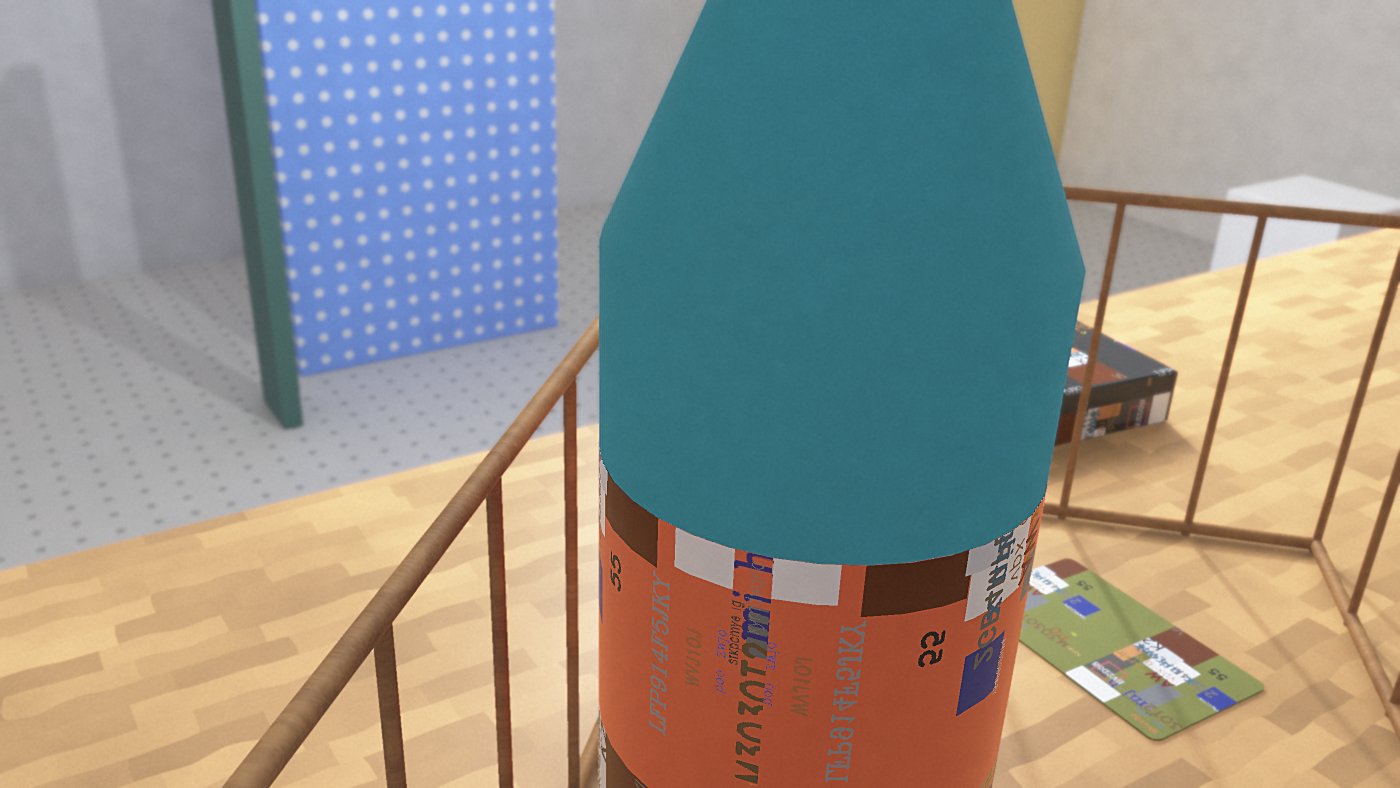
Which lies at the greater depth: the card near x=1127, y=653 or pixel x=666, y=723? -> The card near x=1127, y=653
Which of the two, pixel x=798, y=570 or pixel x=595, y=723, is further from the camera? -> Pixel x=595, y=723
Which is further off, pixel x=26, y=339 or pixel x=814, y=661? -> Pixel x=26, y=339
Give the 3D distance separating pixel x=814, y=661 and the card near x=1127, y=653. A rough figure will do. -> 10 in
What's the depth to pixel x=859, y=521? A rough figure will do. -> 7 in
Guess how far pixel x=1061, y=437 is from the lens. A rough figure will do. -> 21 in
